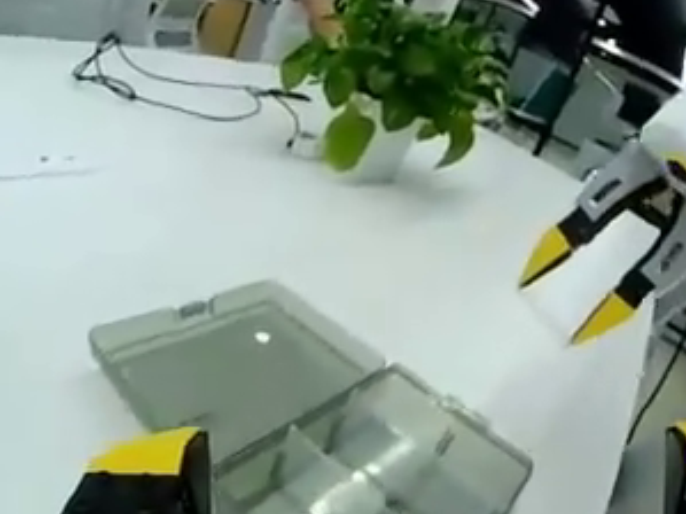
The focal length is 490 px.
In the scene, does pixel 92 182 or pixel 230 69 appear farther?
pixel 230 69

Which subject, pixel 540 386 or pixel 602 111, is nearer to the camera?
pixel 540 386

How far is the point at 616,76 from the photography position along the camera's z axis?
4.61 meters

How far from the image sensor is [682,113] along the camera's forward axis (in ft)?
0.69

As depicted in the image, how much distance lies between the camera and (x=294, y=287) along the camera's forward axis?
1.409 ft

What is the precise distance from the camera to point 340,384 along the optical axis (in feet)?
1.00

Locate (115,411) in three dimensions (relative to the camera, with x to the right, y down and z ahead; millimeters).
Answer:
(-135, 90, 251)

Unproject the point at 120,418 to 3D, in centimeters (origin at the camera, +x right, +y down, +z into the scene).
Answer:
(-13.2, 9.3, 24.8)

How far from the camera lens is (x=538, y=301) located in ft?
1.92

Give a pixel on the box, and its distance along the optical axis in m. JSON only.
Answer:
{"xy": [310, 466], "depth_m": 0.234}

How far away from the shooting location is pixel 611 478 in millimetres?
327

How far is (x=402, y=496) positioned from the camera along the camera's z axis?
0.882ft

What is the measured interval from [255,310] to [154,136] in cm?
36.9

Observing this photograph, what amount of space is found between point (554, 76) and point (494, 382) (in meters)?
1.84

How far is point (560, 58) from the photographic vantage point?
1808 mm

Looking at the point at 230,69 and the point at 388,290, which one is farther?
the point at 230,69

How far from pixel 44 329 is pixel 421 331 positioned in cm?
31.8

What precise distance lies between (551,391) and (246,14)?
176.08 inches
